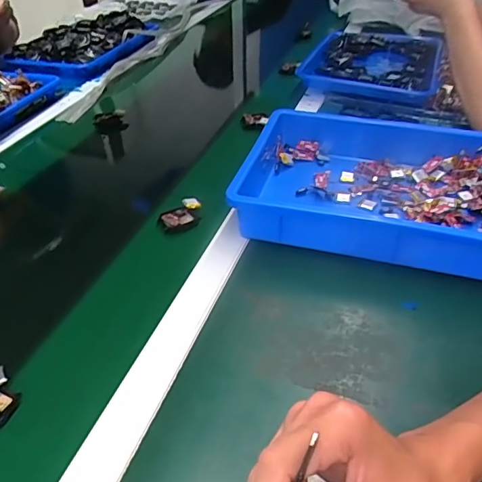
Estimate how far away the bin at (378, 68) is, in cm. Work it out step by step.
Endpoints: (297, 68), (439, 80)
Real size ≈ 29.9 cm
Size in pixels = √((439 - 297)² + (80 - 68)²) = 143 px
Focal length ≈ 480 px
Depth = focal length × real size / size in pixels = 480 × 29.9 / 143 = 100.4 cm
